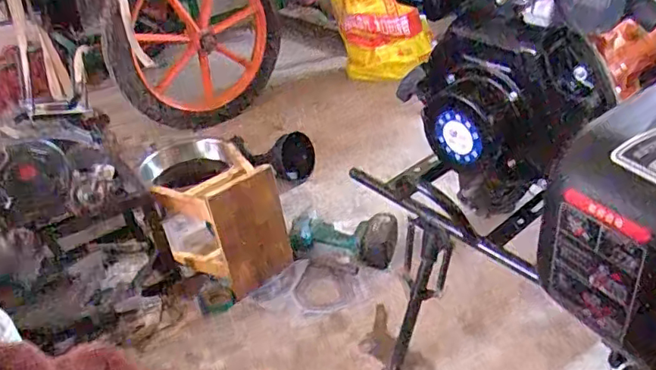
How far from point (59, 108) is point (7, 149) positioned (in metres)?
0.138

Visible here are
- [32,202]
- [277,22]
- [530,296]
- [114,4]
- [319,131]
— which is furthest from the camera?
[277,22]

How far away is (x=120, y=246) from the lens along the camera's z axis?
1.362 metres

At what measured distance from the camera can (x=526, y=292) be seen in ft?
3.688

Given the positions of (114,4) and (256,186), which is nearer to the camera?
(256,186)

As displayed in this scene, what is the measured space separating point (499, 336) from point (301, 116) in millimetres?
1103

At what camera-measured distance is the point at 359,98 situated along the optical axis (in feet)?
6.547

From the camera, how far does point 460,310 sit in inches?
44.09

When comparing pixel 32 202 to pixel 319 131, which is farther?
pixel 319 131

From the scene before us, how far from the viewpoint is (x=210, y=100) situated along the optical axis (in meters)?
2.002

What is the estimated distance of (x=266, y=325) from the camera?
116.3 cm

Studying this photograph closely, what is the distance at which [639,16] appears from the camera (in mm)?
641

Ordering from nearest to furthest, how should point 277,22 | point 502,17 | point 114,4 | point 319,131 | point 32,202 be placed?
point 502,17 < point 32,202 < point 114,4 < point 319,131 < point 277,22

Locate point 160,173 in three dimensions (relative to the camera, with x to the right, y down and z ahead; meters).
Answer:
(-0.513, -0.036, 1.694)

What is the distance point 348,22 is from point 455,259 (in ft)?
3.716

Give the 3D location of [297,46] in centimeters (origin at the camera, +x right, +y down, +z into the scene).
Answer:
(-13.5, -60.7, 242.5)

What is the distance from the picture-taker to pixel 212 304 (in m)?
1.236

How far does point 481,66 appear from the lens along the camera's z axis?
80.1 centimetres

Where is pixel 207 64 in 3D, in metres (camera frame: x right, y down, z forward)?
(-0.399, -0.399, 1.825)

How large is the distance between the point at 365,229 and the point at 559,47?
25.82 inches

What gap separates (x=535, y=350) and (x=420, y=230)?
32.6cm

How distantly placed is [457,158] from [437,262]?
19.4cm

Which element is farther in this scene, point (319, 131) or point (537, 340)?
point (319, 131)
